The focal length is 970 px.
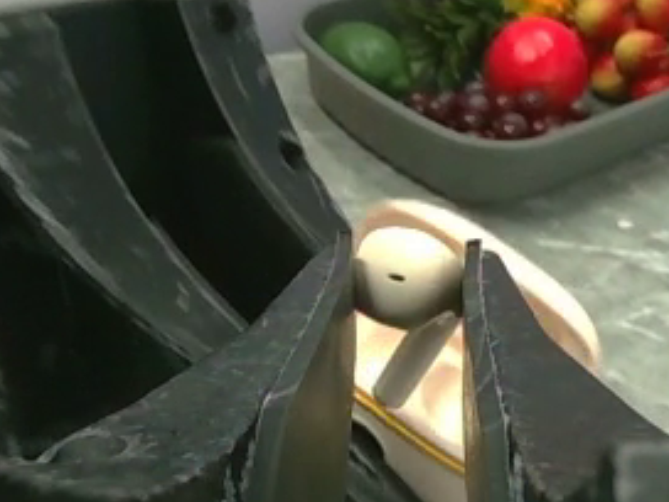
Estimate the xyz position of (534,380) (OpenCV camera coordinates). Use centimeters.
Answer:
(1.9, 1.2, 9.4)

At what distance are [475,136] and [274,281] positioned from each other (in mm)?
461

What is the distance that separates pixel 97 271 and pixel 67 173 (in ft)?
0.060

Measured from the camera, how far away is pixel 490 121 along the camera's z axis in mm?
650

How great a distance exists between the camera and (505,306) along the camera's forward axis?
0.385 ft

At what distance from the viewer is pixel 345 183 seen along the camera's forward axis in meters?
0.672

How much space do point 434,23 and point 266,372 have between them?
692mm

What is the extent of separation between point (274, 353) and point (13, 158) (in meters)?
0.082

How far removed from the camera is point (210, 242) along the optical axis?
8.34 inches

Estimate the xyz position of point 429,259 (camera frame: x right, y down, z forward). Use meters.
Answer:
(0.014, 0.001, 0.144)

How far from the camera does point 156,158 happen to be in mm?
206

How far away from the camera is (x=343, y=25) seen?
2.405 feet

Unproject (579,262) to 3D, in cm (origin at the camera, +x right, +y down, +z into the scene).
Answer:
(15.7, 0.7, 61.2)

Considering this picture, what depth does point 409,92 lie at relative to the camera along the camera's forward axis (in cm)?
71.8

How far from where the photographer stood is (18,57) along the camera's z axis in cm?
17.1

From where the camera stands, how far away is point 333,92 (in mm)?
698

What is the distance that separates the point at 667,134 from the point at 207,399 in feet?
2.248

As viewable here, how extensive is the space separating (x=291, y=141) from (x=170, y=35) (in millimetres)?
33
